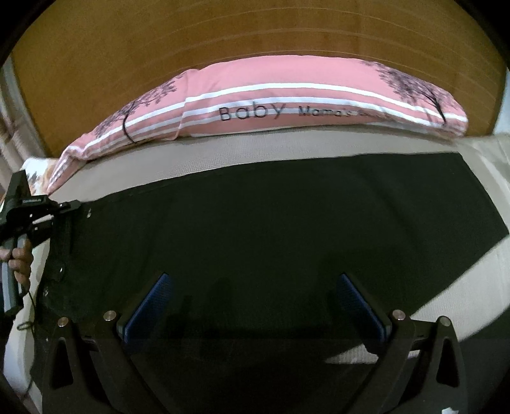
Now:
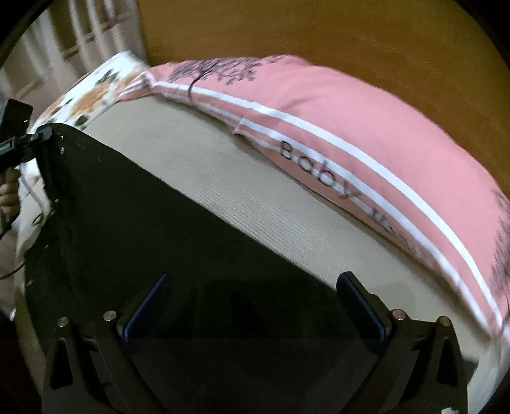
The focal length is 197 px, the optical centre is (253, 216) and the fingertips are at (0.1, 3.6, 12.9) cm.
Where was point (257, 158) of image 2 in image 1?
[202, 140]
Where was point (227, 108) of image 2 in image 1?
[165, 117]
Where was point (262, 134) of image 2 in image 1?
[203, 114]
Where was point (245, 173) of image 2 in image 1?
[202, 149]
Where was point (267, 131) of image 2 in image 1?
[205, 110]
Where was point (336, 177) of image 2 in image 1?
[265, 106]
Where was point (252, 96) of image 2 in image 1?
[183, 96]
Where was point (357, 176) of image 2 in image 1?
[278, 96]
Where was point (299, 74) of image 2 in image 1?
[204, 71]
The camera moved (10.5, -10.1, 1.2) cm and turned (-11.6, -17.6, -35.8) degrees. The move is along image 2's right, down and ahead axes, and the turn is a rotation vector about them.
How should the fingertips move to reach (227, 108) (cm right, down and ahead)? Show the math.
Match in image 1: (165, 117)
Lens distortion: large, but it has little effect on this depth
Without the rotation = (165, 117) rotated by (11.6, 17.6, 35.8) degrees = (313, 48)
Shift in x = 313 − 227 = 86 px
Pixels from centre = 313 − 253 = 60 px
Depth = (focal length × move right − pixels from centre × move ahead) / shift = (197 × 10.5 − 60 × 1.2) / 86 = (2068.5 − 72) / 86 = 1996.5 / 86 = 23.2 cm
Right of the camera ≈ -3.5 cm
Down from the camera ≈ -14.4 cm
Offset = (right, down, depth) − fingertips = (-3.5, -14.4, 23.2) − (0.1, 3.6, 12.9) = (-3.6, -18.0, 10.3) cm
Between the fingers? no
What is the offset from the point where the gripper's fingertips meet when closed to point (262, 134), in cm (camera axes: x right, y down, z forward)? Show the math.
Match in image 1: (203, 114)
Lens distortion: large, but it has little effect on this depth
Without the rotation = (203, 114) rotated by (11.6, 17.6, 35.8) degrees = (352, 63)
Shift in x = 352 − 262 = 90 px
Pixels from centre = 352 − 253 = 99 px
Depth = (focal length × move right − pixels from centre × move ahead) / shift = (197 × 10.5 − 99 × 1.2) / 90 = (2068.5 − 118.8) / 90 = 1949.7 / 90 = 21.7 cm
Right of the camera ≈ 1.0 cm
Down from the camera ≈ -9.7 cm
Offset = (right, down, depth) − fingertips = (1.0, -9.7, 21.7) − (0.1, 3.6, 12.9) = (0.9, -13.3, 8.8) cm
Between the fingers? no
